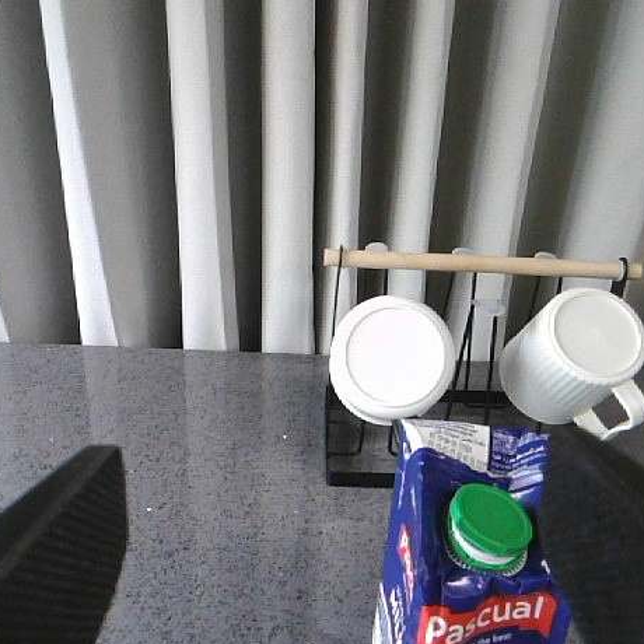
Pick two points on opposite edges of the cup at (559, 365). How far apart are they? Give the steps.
Physical size: about 11.0 cm
Endpoints: (499, 369), (643, 360)
Apparent size = sqrt((643 - 499)^2 + (369 - 360)^2) = 144 px
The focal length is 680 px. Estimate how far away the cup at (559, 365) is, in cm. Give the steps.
Depth = focal length * physical size / apparent size = 680 * 11.0 / 144 = 51.9 cm
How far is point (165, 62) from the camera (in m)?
0.64
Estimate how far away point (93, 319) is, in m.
0.71
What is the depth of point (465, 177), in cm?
65.5
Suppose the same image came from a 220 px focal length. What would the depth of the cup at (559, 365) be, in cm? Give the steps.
Depth = focal length * physical size / apparent size = 220 * 11.0 / 144 = 16.8 cm
